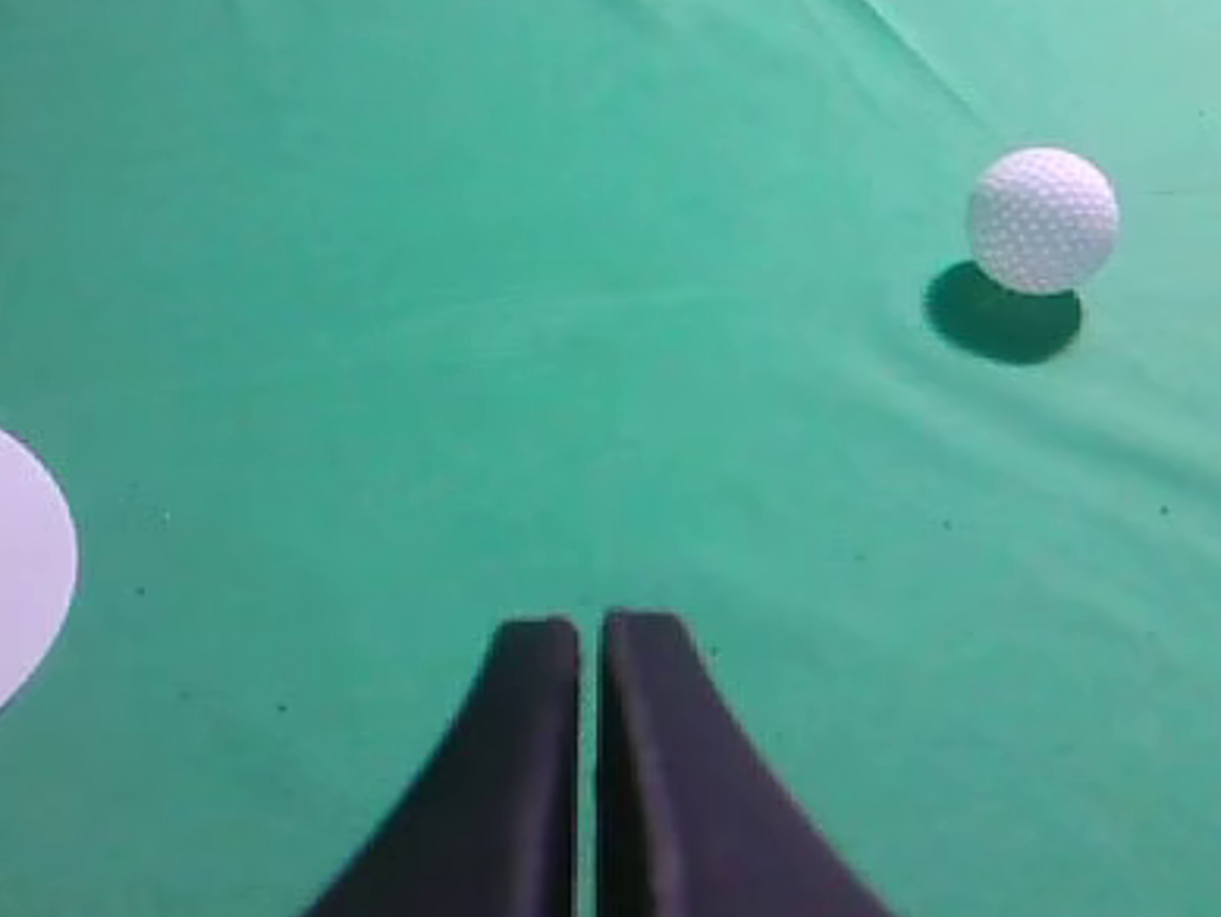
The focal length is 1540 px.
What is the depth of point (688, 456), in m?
0.374
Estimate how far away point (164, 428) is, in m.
0.375
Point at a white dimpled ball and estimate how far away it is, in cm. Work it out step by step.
Pixel: (1043, 208)
Edges: (968, 221), (1118, 221)
Span in pixels = 1118 − 968 = 150 px
True span ≈ 3.8 cm
Distance from the camera = focal length × true span / span in pixels = 1540 × 3.8 / 150 = 39.0 cm
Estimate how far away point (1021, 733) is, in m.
0.315
